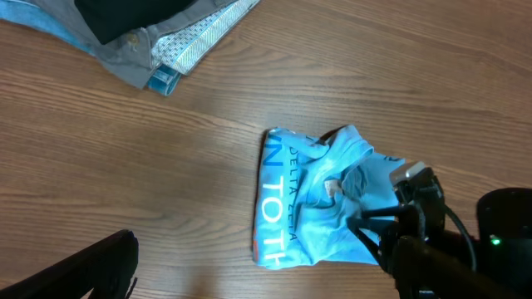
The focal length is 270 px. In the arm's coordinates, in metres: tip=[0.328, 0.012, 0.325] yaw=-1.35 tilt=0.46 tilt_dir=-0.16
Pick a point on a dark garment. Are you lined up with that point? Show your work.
Dark garment: pixel (113, 17)
Where the gripper would land: (227, 165)
Offset right in the picture: about -0.123 m
Offset up in the picture: about 0.165 m
Picture right, in the arm's axes = (cos(yaw), sin(yaw)) = (cos(-1.35), sin(-1.35)) = (0.219, -0.976)
Picture up, in the arm's axes = (-sin(yaw), cos(yaw)) = (0.976, 0.219)
Move = offset right * picture right + offset up * picture up = -0.123 * (0.219, -0.976) + 0.165 * (0.976, 0.219) = (0.134, 0.156) m
New position = tip + move = (0.328, 0.012) + (0.134, 0.156) = (0.462, 0.168) m
Distance to move = sqrt(0.134^2 + 0.156^2) = 0.206 m
Lined up (within 0.02 m)? 0.206 >= 0.02, so no
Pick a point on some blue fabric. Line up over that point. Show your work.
Blue fabric: pixel (324, 179)
Where the gripper would land: (227, 165)
Offset right in the picture: about 0.148 m
Offset up in the picture: about -0.022 m
Picture right, in the arm's axes = (cos(yaw), sin(yaw)) = (cos(-1.35), sin(-1.35)) = (0.219, -0.976)
Picture up, in the arm's axes = (-sin(yaw), cos(yaw)) = (0.976, 0.219)
Move = offset right * picture right + offset up * picture up = 0.148 * (0.219, -0.976) + (-0.022) * (0.976, 0.219) = (0.011, -0.149) m
New position = tip + move = (0.328, 0.012) + (0.011, -0.149) = (0.339, -0.137) m
Distance to move = sqrt(0.011^2 + (-0.149)^2) = 0.149 m
Lined up before moving (within 0.02 m)? 0.149 >= 0.02, so no
